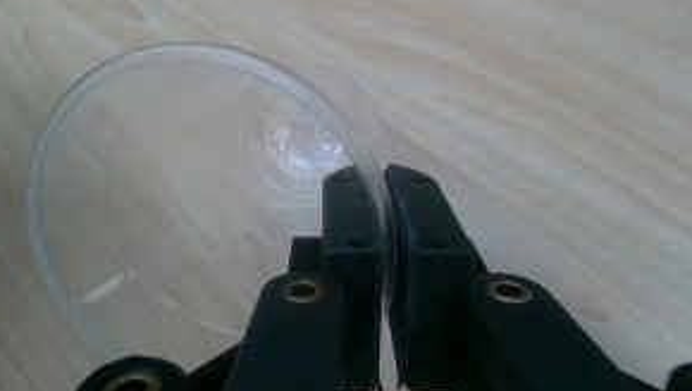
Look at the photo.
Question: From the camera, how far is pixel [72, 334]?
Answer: 20.1 centimeters.

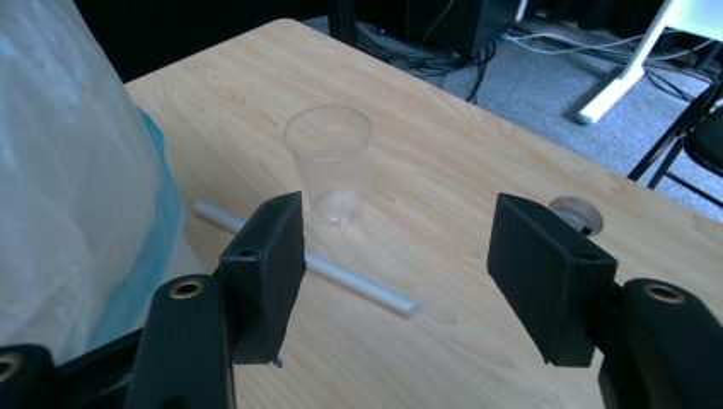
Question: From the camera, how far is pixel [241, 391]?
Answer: 26.1 centimeters.

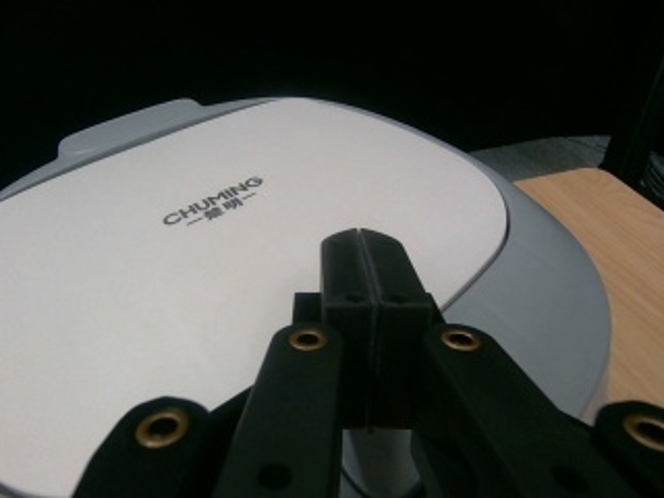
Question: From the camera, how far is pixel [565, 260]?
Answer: 12.8 centimeters.

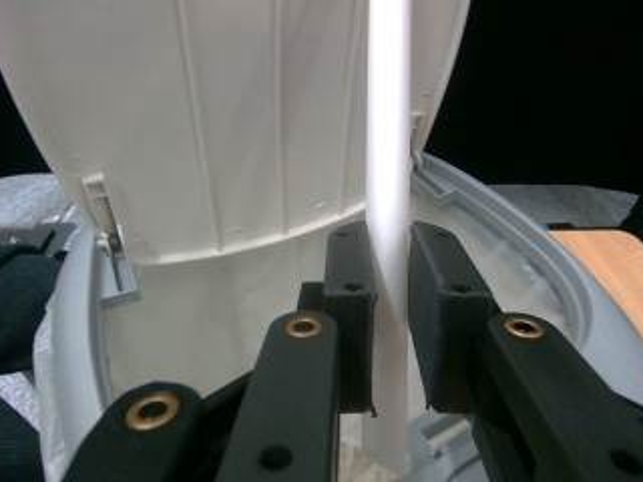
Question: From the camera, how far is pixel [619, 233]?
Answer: 59.1 centimeters.

